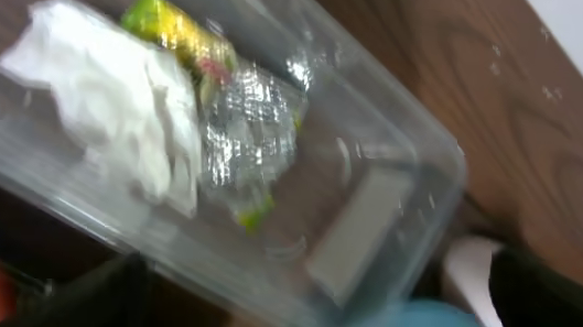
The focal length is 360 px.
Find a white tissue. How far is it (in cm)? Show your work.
Position in the image: (107, 98)
Edges: (17, 42), (201, 152)
Size in pixels = √((201 - 17)² + (152 - 42)²) = 214 px
Real size ≈ 11.6 cm
Depth = focal length × real size / size in pixels = 360 × 11.6 / 214 = 19.5 cm
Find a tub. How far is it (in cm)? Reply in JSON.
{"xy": [405, 153], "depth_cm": 21.8}
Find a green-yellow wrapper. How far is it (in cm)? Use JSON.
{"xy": [180, 33], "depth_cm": 21.0}
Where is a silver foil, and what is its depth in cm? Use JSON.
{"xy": [250, 124], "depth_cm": 23.7}
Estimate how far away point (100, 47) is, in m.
0.194
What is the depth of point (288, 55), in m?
0.266
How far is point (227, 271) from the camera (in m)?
0.248
